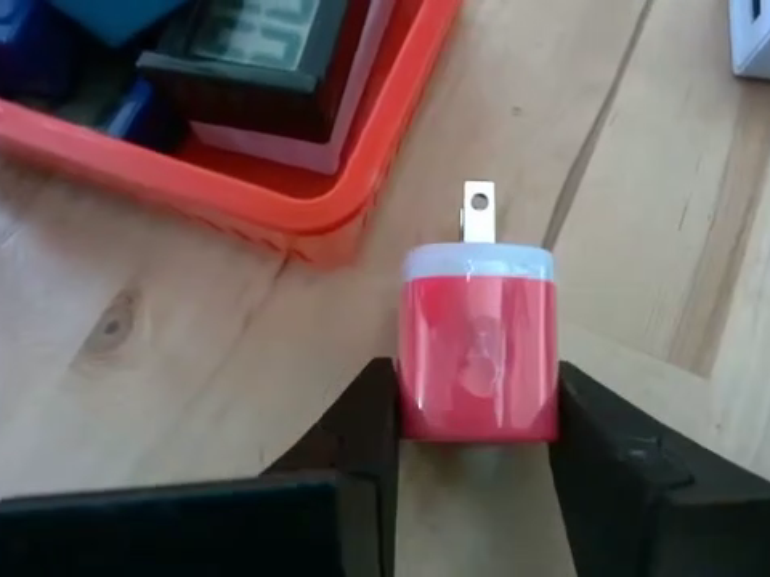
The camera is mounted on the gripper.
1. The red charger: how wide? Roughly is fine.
approx. 3cm
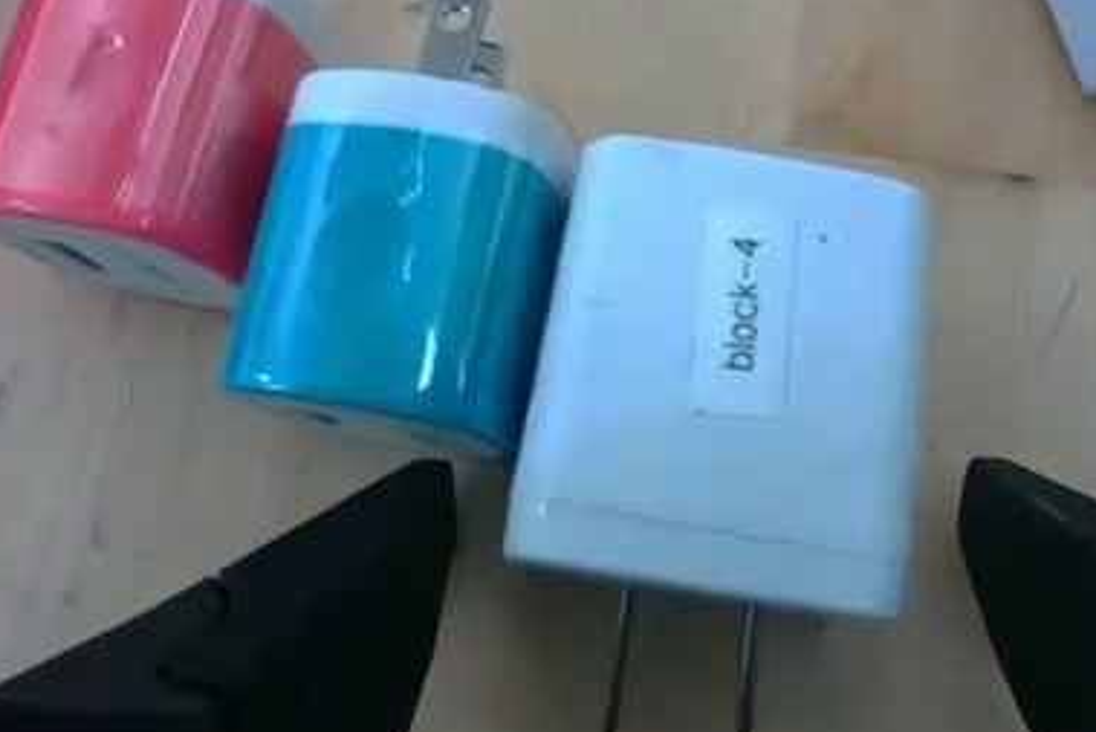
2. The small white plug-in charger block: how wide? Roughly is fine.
approx. 4cm
